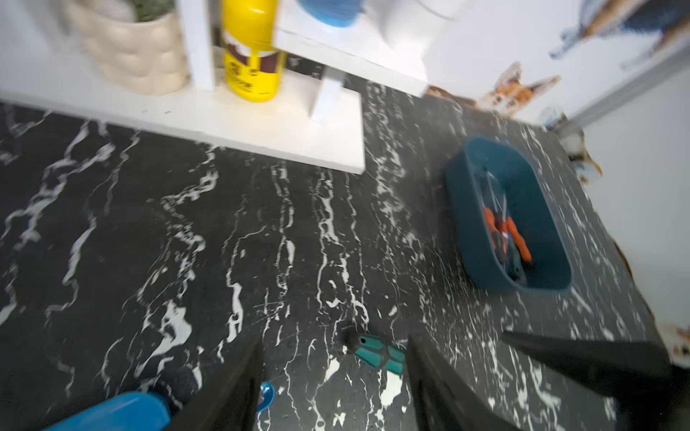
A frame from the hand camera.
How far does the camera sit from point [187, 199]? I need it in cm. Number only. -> 27.1
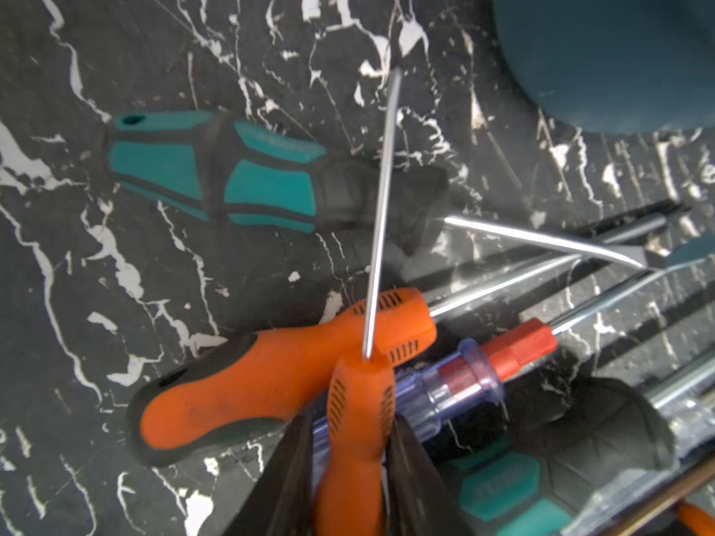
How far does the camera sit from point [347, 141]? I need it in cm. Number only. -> 10.3
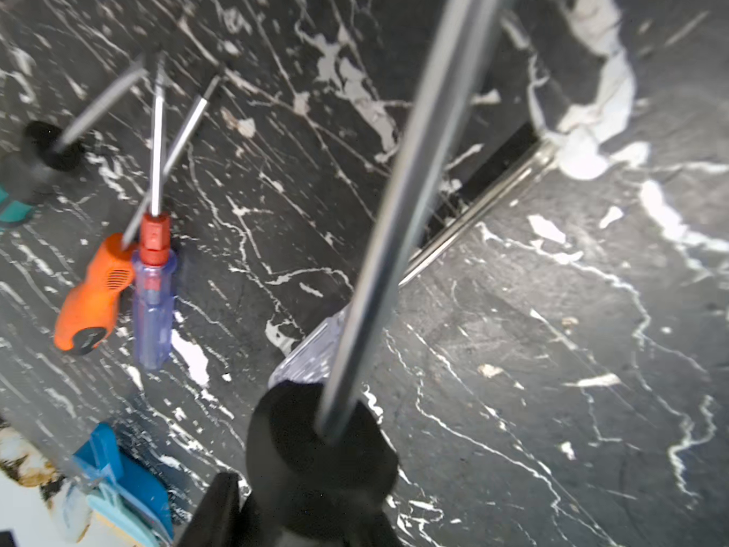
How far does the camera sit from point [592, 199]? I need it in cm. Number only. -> 11.5
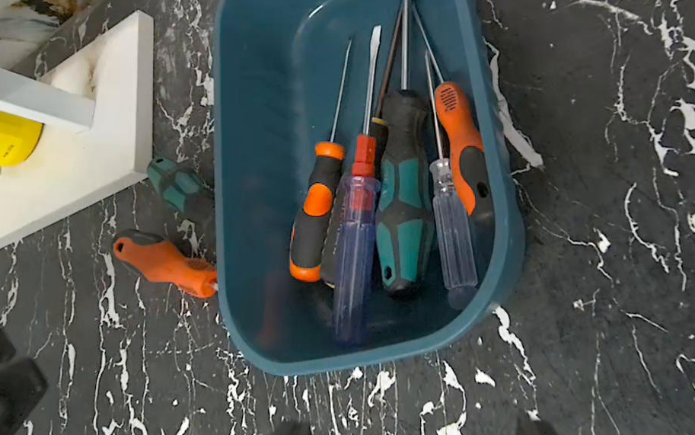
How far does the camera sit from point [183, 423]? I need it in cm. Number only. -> 39.0
